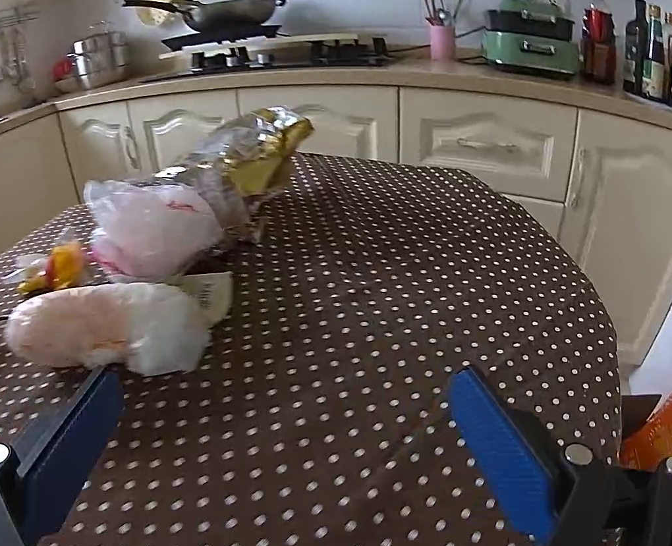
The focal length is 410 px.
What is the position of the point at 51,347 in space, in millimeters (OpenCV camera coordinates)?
(-154, 43, 181)

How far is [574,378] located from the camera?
0.643 feet

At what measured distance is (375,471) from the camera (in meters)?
0.161

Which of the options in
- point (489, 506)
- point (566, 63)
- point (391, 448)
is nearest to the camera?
point (489, 506)

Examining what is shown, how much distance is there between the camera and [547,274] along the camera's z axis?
0.280m

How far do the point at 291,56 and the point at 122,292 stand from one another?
1048mm

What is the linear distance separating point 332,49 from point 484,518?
119.3cm

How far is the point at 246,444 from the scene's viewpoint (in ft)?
0.569

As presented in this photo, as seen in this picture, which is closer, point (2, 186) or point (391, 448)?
point (391, 448)

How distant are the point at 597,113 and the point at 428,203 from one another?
61.7 centimetres

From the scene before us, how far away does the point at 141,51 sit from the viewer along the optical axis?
1.504 meters

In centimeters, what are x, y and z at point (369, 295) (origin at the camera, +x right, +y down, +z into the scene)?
(2.2, 1.5, 26.7)

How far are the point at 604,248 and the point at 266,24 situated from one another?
1.305 metres

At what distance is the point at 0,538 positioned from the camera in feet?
0.125

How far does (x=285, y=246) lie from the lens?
12.81 inches

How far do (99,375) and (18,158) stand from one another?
1.442m

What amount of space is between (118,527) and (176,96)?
1.099 metres

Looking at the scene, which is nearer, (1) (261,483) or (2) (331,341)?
(1) (261,483)

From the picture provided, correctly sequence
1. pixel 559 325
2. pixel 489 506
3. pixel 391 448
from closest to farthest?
pixel 489 506 < pixel 391 448 < pixel 559 325

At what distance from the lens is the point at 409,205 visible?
1.255 ft

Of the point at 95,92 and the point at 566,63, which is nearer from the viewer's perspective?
the point at 566,63

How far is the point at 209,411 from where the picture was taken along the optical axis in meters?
0.188

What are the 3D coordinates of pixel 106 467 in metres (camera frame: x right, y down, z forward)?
(-0.105, 0.094, 0.153)
